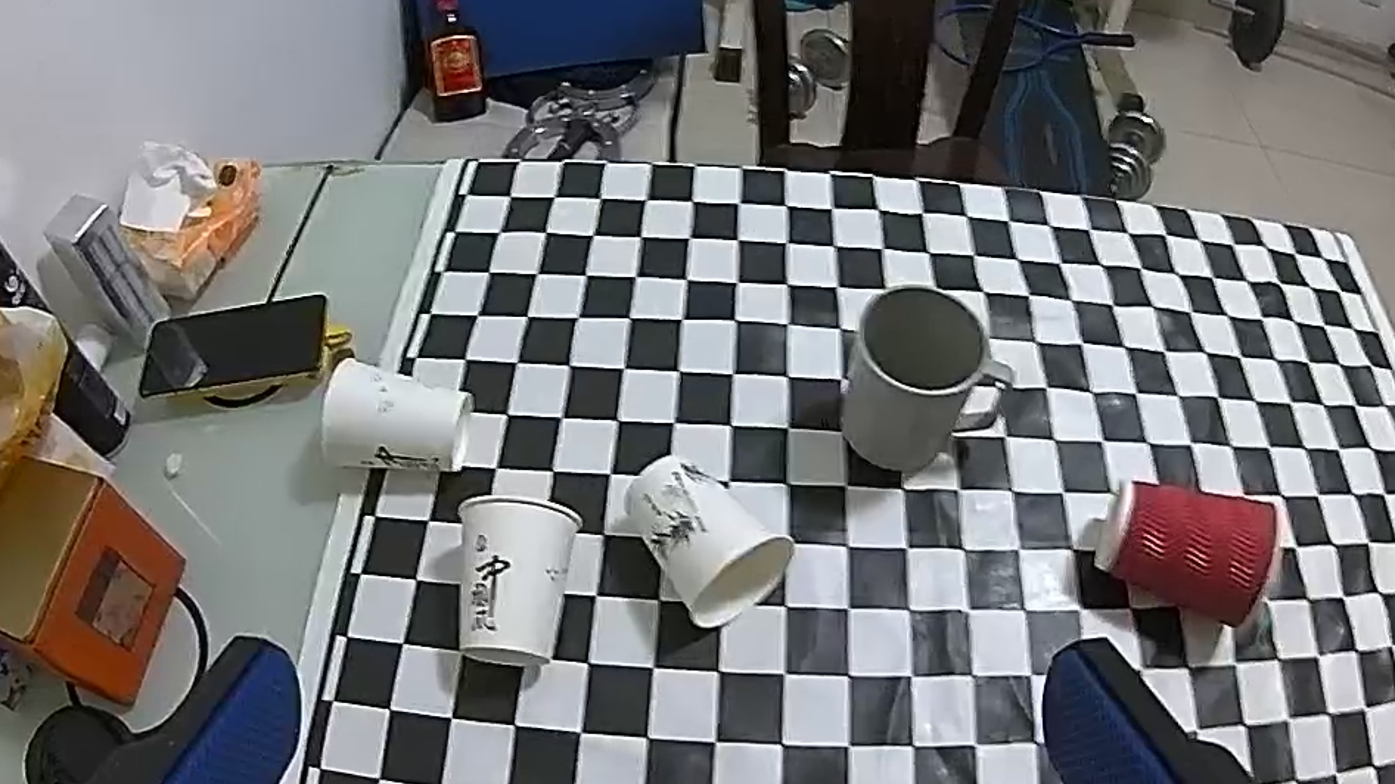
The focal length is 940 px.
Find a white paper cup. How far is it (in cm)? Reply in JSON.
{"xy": [516, 578], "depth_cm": 65.1}
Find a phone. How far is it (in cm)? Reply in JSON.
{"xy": [233, 347], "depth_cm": 79.6}
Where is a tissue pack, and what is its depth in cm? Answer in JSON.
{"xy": [196, 214], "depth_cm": 82.3}
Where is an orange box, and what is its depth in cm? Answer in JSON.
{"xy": [71, 582], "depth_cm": 56.0}
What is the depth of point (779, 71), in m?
1.338
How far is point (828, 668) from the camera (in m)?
0.639
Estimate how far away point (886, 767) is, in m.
0.591
